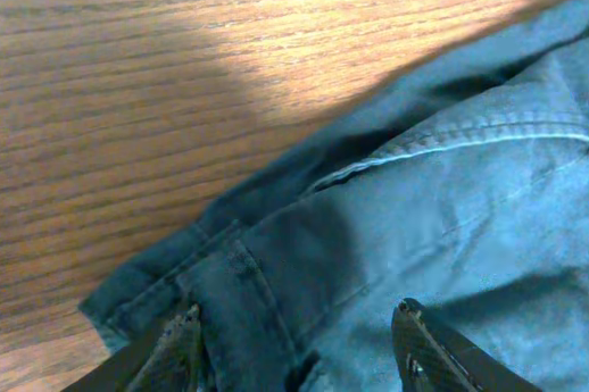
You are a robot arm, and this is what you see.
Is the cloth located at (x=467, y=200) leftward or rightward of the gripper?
right
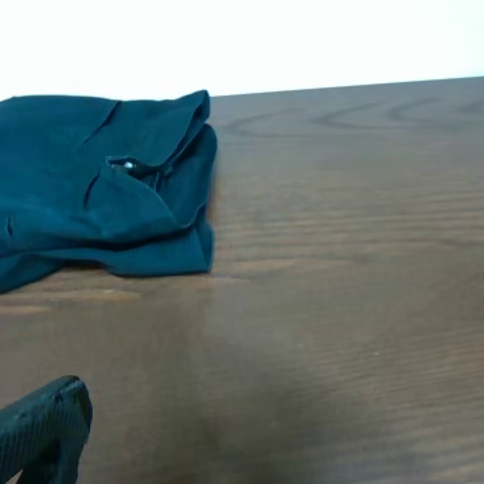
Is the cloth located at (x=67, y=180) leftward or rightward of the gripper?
left
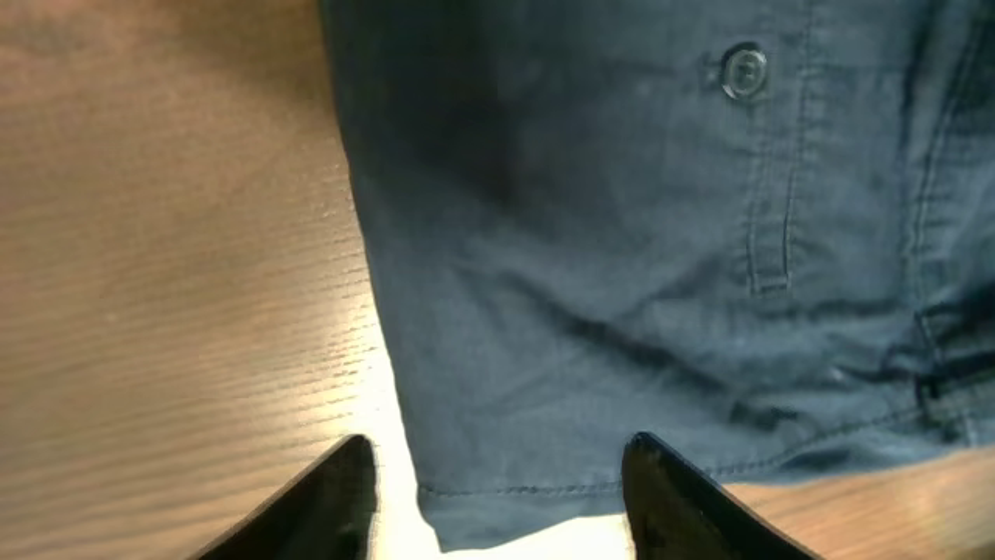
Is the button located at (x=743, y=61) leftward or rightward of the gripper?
right
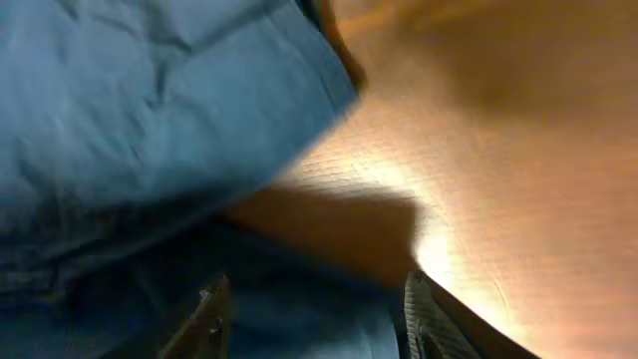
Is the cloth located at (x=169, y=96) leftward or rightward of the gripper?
left
